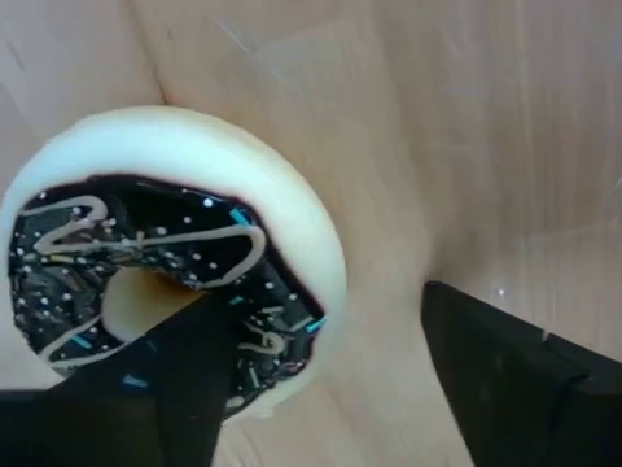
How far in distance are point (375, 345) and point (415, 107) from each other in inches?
2.50

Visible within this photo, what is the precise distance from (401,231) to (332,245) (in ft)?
0.06

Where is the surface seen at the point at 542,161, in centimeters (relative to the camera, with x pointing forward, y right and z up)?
(8.5, 4.6, 1.4)

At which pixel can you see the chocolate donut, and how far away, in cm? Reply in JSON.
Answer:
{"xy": [175, 265], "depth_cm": 8.4}

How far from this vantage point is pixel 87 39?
0.286 ft

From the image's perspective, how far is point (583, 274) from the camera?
0.10m

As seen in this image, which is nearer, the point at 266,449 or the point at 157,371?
the point at 157,371

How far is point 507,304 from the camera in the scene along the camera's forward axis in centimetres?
10.3

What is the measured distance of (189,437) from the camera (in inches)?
2.65

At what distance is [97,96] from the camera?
0.309 feet

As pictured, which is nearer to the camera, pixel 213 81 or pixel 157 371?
pixel 157 371

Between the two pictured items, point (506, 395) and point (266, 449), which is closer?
point (506, 395)

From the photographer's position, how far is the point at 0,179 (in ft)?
0.36

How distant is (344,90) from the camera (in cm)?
8.4

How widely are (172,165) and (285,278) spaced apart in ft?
0.10

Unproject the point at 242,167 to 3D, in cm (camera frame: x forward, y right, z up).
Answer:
(8.1, -1.3, 1.3)

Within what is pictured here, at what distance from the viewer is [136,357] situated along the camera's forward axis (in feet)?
0.21

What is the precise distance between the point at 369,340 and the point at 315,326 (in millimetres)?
28
